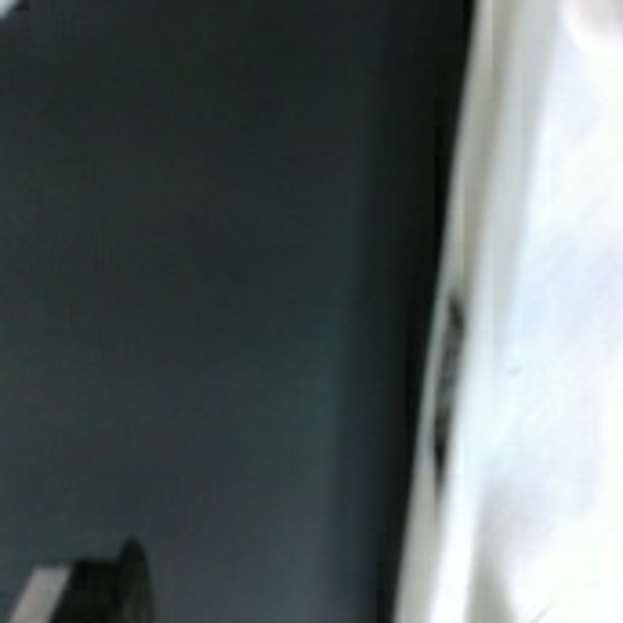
point-to-point distance the spot at pixel (411, 302)–the spot at pixel (356, 81) (meters) = 0.03
point-to-point distance the spot at pixel (193, 258)–the spot at pixel (530, 617) (meters) = 0.09
point-to-point distance the spot at pixel (465, 273)–the spot at pixel (530, 563) (meters) = 0.04
viewer distance to the spot at pixel (411, 302) (meters) = 0.12
the spot at pixel (530, 563) distance from lens (meters) = 0.13
sensor-to-spot at pixel (530, 617) distance (meters) = 0.13
depth to the spot at pixel (193, 258) (meters) = 0.13
